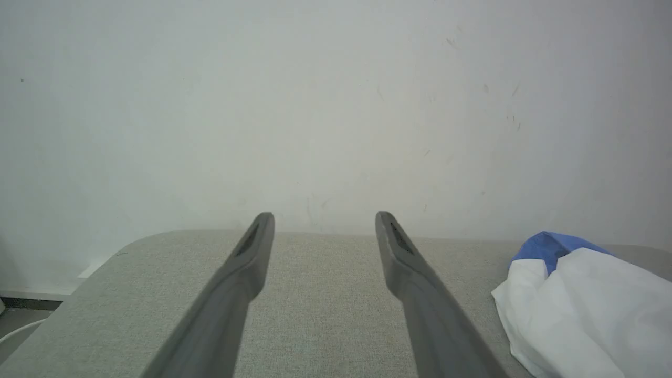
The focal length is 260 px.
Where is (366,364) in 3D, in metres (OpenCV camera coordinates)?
(0.029, 0.158, 0.223)

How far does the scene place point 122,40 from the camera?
1.343ft

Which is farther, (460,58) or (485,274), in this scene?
(460,58)

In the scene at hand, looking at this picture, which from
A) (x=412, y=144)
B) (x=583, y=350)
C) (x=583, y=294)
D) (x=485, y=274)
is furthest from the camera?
(x=412, y=144)

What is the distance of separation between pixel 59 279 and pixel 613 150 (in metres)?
1.347

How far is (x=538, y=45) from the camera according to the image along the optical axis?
17.56 inches

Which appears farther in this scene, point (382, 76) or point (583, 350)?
point (382, 76)

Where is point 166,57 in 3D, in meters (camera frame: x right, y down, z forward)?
(-0.280, -0.214, 0.426)

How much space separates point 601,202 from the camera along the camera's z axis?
0.605 metres

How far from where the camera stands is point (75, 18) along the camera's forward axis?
0.389 metres

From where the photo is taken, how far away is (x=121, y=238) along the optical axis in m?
0.572

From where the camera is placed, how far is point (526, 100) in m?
0.487

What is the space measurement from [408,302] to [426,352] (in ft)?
0.046

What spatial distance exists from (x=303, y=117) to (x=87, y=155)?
1.407 feet

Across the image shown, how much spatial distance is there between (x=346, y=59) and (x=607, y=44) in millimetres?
494

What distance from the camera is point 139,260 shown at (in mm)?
351

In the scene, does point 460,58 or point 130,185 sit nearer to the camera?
point 460,58

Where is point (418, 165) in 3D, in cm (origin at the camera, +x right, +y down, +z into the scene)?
(17.6, -3.8, 53.7)

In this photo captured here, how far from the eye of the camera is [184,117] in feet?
1.543

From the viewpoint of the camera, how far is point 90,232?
56.2 cm

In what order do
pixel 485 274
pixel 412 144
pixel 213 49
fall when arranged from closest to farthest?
1. pixel 485 274
2. pixel 213 49
3. pixel 412 144

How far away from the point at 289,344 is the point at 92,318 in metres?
0.210

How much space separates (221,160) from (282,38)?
254 mm
